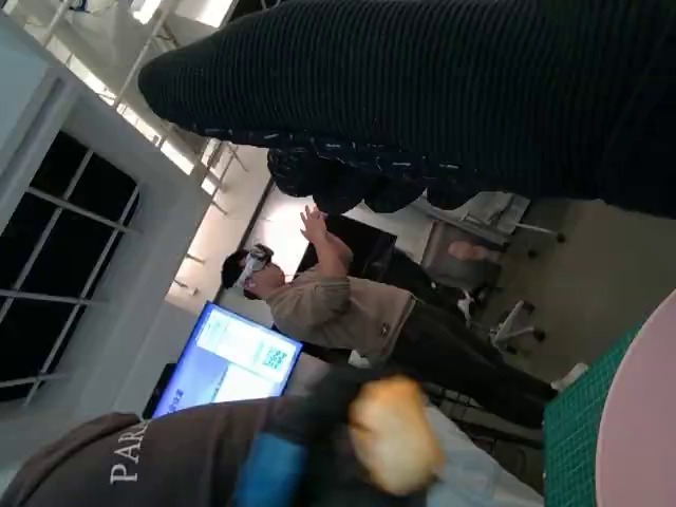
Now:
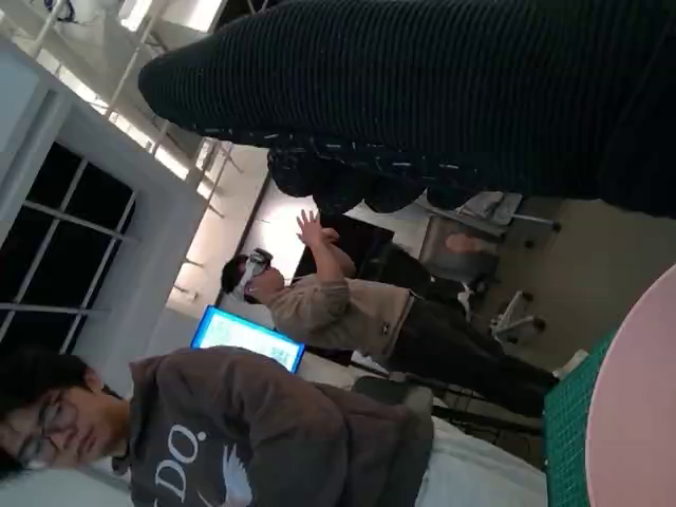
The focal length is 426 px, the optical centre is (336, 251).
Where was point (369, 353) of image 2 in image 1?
[367, 354]
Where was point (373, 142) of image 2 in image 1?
on the gripper
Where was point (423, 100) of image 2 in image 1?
on the gripper
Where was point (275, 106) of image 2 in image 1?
on the gripper
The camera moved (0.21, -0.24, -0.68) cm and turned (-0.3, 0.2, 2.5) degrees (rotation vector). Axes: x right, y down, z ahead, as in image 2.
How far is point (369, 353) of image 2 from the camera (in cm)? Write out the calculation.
In image 1: (367, 354)
Lens distortion: small
Without the rotation = (367, 354) rotated by (0.3, -0.2, -2.5) degrees = (370, 350)
Parallax in y = 350 - 353 = -3 px, too small to triangulate
Estimated depth ≈ 137.7 cm
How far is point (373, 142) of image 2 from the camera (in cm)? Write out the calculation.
In image 1: it moves with the camera, so can't triangulate
Estimated depth ≈ 7.9 cm
